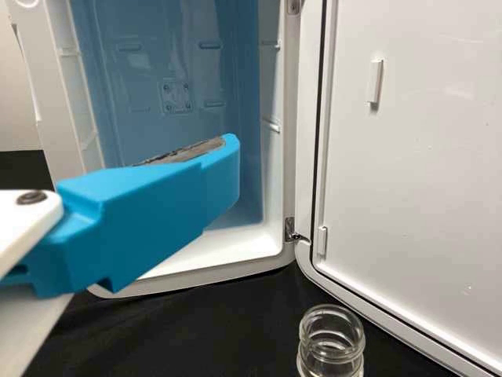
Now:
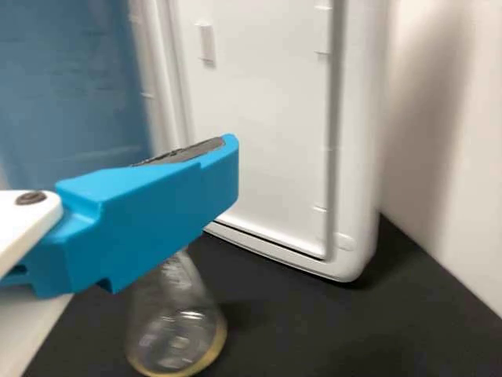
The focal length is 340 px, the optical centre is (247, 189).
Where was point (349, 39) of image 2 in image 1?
out of view
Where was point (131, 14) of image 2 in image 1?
[272, 39]
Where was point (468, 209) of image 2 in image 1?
out of view
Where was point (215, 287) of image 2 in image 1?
out of view
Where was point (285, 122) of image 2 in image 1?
[485, 201]
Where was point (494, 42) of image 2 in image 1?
out of view
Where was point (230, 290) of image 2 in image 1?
out of view
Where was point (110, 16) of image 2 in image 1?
[228, 32]
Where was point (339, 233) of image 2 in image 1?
out of view
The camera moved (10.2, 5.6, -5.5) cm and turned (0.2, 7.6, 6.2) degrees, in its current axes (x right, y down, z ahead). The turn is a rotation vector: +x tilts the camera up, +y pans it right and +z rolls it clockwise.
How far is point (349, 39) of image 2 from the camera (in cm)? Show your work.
Match in image 1: out of view, so can't triangulate
Depth by eye ≈ 25.8 cm
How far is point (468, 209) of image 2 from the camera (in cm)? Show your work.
Match in image 1: out of view, so can't triangulate
Depth by eye ≈ 32.3 cm
